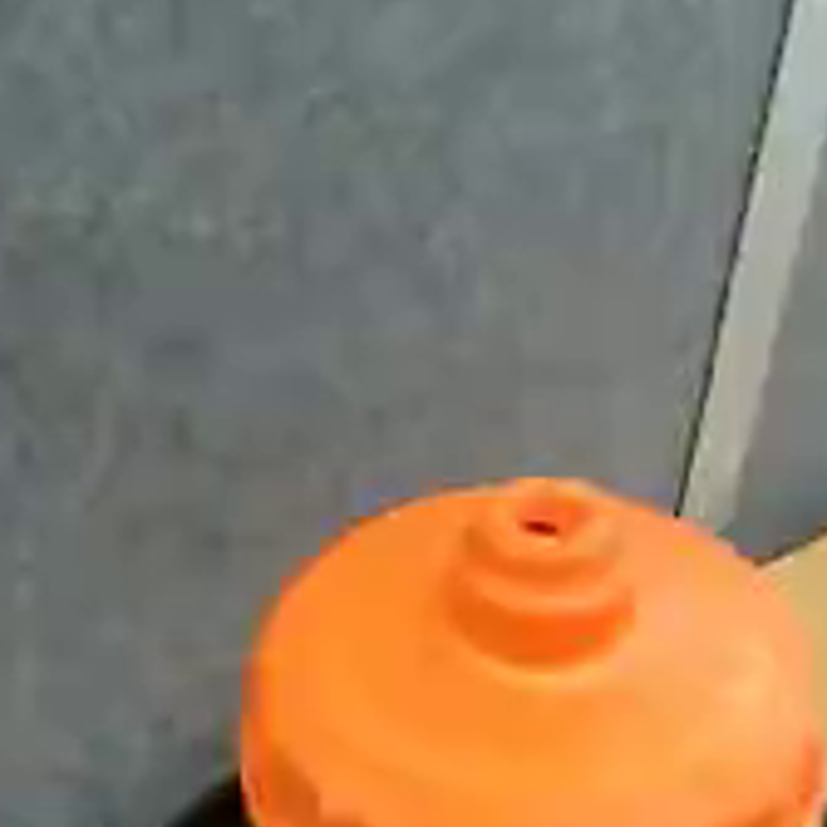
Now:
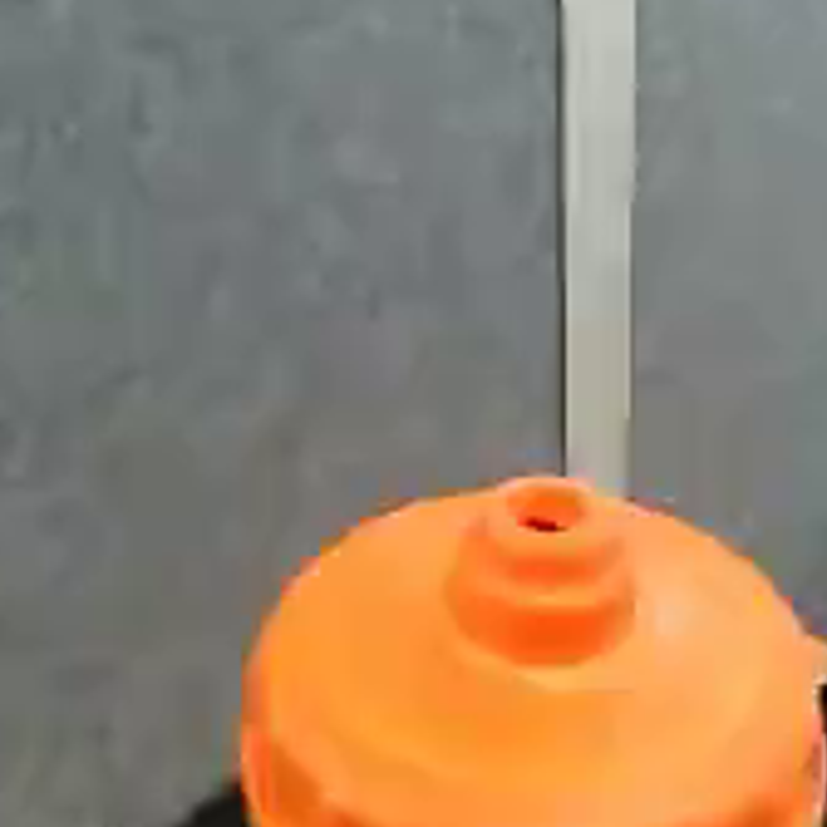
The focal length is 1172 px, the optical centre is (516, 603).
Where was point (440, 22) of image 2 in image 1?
out of view
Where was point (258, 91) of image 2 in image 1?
out of view
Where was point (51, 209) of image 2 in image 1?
out of view
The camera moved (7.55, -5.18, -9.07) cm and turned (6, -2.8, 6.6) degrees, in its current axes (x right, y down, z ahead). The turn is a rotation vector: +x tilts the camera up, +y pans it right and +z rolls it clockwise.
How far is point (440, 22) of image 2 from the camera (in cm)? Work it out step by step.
Same point in image 1: out of view, so can't triangulate
Depth ≈ 42.6 cm
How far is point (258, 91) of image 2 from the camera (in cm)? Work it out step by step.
Same point in image 1: out of view, so can't triangulate
Depth ≈ 39.2 cm
